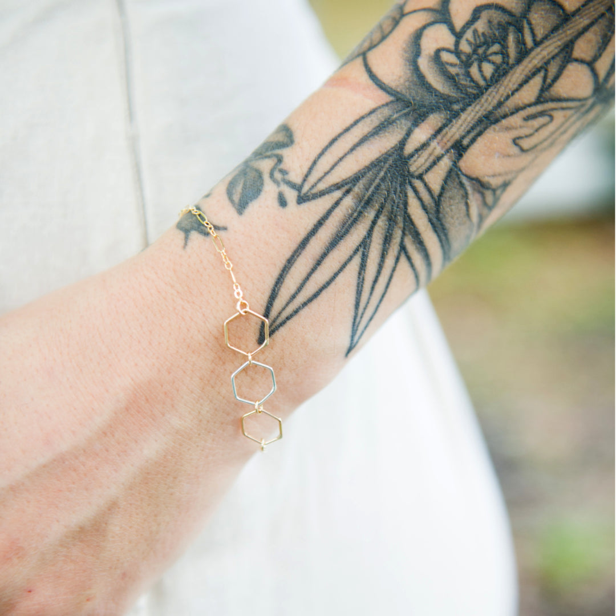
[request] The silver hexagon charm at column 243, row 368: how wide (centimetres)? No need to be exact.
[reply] around 1cm
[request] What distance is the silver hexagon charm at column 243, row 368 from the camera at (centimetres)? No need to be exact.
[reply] around 19cm
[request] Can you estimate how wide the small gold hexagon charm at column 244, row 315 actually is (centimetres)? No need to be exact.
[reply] around 1cm
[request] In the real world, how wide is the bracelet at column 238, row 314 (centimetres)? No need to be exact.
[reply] around 1cm
